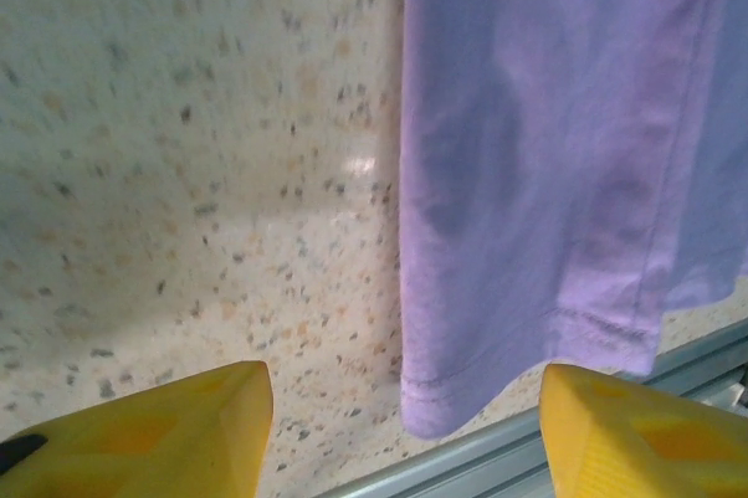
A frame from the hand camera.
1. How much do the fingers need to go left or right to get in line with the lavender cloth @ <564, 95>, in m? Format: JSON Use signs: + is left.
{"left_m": -0.043}
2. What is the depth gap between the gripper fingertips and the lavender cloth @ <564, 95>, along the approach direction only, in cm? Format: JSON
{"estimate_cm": 6.5}
